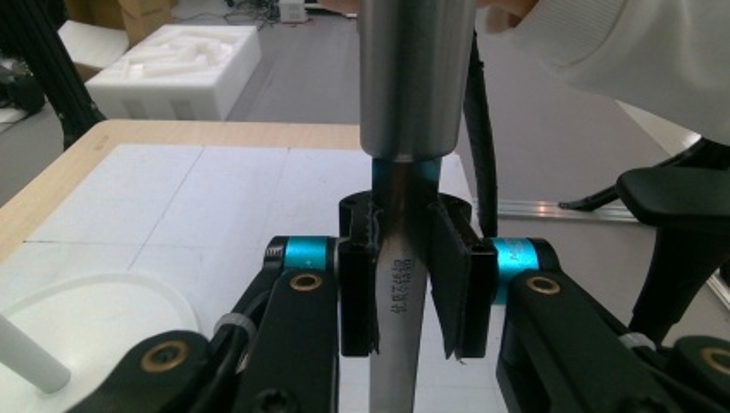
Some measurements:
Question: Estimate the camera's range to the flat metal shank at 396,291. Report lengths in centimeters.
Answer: Roughly 10.0 cm

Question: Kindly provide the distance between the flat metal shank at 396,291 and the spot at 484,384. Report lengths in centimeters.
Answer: Roughly 25.2 cm

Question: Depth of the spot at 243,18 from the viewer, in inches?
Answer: Roughly 117.0 in

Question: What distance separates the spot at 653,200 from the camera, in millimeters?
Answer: Roughly 401 mm

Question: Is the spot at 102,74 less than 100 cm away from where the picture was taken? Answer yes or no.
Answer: No

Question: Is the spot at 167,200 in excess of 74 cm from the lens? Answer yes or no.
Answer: No

